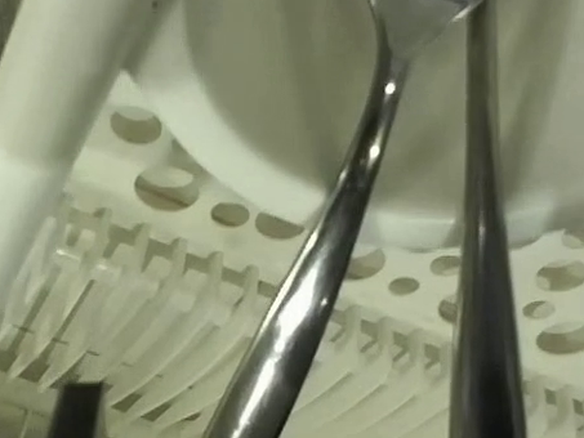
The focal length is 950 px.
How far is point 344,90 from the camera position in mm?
204

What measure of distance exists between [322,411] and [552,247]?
0.120m

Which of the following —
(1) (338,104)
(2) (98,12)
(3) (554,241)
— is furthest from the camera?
(3) (554,241)

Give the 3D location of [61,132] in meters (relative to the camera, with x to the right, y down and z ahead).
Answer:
(-0.044, -0.017, 0.178)

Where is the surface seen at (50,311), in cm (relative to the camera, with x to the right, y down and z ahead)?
(-10.0, 3.8, 38.1)

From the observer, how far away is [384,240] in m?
0.208

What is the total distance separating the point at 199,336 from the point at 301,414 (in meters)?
0.063

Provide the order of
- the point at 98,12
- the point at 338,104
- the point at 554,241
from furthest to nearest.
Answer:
the point at 554,241, the point at 338,104, the point at 98,12

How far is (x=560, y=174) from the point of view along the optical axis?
0.194m

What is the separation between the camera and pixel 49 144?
179 millimetres

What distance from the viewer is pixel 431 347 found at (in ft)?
1.296

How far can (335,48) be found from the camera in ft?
0.669

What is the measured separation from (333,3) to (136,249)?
6.81 inches

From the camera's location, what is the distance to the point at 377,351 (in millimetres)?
388

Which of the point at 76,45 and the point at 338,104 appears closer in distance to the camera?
the point at 76,45

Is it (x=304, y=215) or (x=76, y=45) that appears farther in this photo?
(x=304, y=215)

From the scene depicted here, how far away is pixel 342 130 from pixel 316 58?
0.016 metres

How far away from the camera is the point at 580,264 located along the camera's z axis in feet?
1.178

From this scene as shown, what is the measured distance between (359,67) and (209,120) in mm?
39

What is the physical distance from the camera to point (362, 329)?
1.278ft

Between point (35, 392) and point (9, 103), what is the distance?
0.953ft

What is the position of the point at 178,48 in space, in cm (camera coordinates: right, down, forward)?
(-2.1, -3.1, 17.3)
